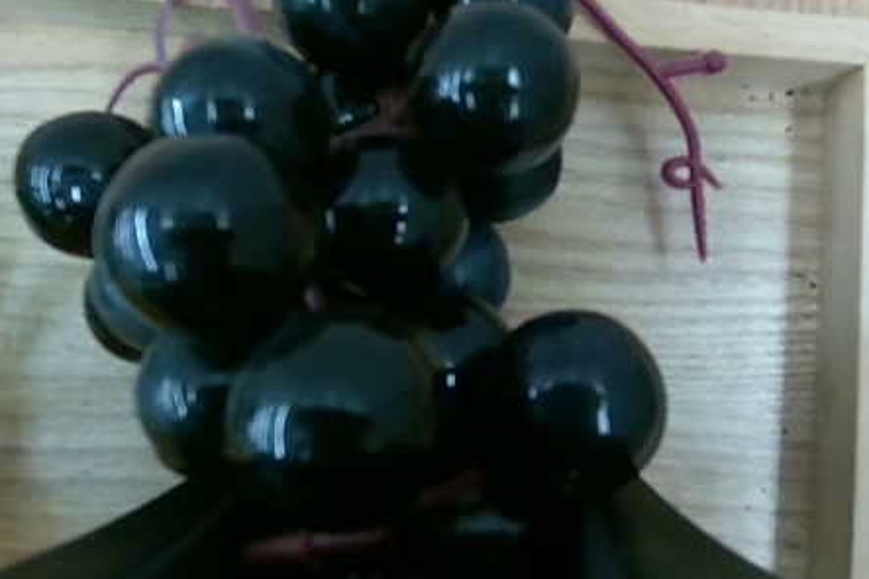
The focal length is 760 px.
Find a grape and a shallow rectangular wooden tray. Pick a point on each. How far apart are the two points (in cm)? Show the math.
Grape: pixel (71, 156), depth ≈ 8.8 cm
Shallow rectangular wooden tray: pixel (781, 340), depth ≈ 13.2 cm
Difference across the image ≈ 10.1 cm
Depth difference = 13.2 − 8.8 = 4.4 cm
Distance = √(difference across the image² + depth difference²) = √(10.1² + 4.4²) = 11.0 cm
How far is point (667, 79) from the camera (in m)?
0.126
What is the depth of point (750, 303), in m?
0.133
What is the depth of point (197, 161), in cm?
7.5
